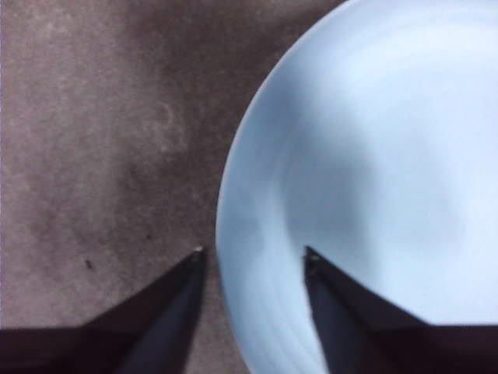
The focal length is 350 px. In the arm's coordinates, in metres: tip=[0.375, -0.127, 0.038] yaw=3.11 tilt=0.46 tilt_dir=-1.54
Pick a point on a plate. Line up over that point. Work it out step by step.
Plate: pixel (366, 179)
Spot straight below the gripper: (256, 254)
Error right in the image ≈ 0.049 m
Error up in the image ≈ 0.034 m
Image right, in the arm's axes = (cos(yaw), sin(yaw)) = (cos(3.11), sin(3.11)) = (-1.000, 0.032)
Image up, in the arm's axes = (-sin(yaw), cos(yaw)) = (-0.032, -1.000)
Move = error right × image right + error up × image up = 0.049 × (-1.000, 0.032) + 0.034 × (-0.032, -1.000) = (-0.050, -0.032) m
New position = tip + move = (0.375, -0.127) + (-0.050, -0.032) = (0.325, -0.159) m
Distance to move = √((-0.050)² + (-0.032)²) = 0.059 m
Lined up before the move (within 0.02 m)? 0.059 ≥ 0.02, so no
